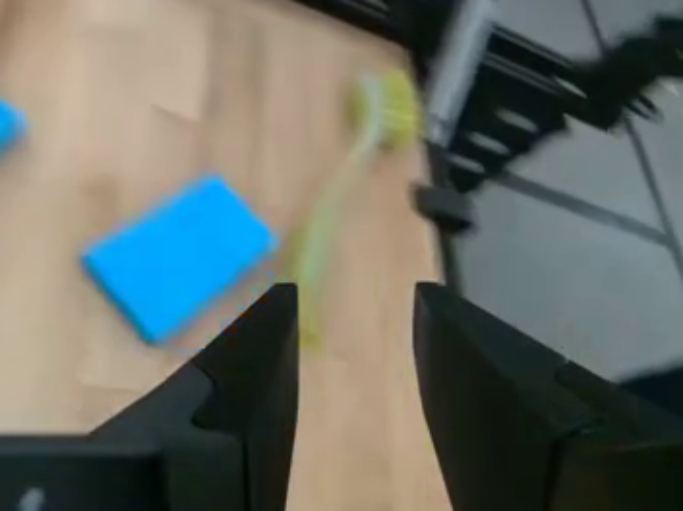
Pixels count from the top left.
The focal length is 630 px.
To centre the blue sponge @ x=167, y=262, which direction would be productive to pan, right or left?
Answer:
left
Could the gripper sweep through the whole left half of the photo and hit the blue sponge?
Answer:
yes
